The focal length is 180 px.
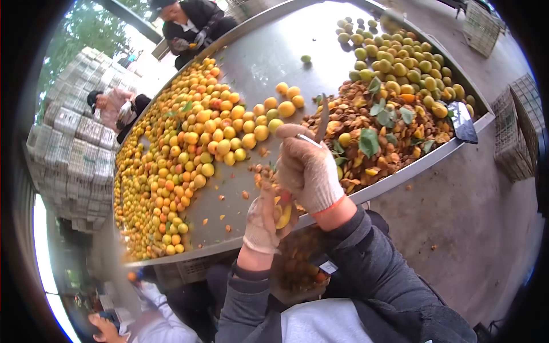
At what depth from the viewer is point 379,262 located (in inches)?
8.88

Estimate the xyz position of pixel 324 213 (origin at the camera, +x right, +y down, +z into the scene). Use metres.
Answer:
(0.060, 0.058, 0.244)

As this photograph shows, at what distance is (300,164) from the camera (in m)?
0.228

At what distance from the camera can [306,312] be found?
257mm

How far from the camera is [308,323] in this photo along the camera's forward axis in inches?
8.32

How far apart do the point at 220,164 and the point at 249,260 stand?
0.370 meters

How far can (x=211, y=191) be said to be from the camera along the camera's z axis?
562mm

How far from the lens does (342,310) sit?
23.5 cm

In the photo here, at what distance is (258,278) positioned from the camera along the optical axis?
276 millimetres

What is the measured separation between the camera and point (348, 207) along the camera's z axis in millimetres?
240

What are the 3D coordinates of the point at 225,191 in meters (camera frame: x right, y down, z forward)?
(-0.182, 0.058, 0.539)

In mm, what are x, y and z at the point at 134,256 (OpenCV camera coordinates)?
(-908, 510, 701)

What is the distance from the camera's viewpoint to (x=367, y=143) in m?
0.333

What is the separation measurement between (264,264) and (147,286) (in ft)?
2.428
